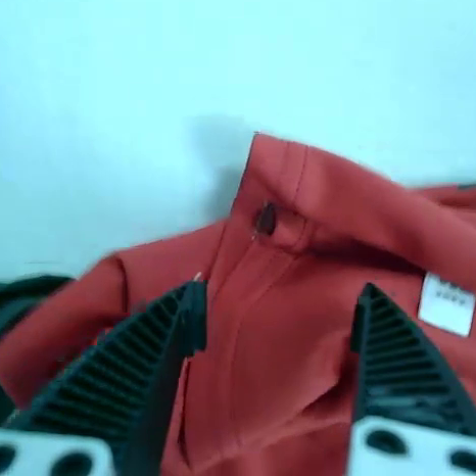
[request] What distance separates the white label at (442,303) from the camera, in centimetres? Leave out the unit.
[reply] 15.8
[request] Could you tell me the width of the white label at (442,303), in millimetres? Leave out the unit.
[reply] 19
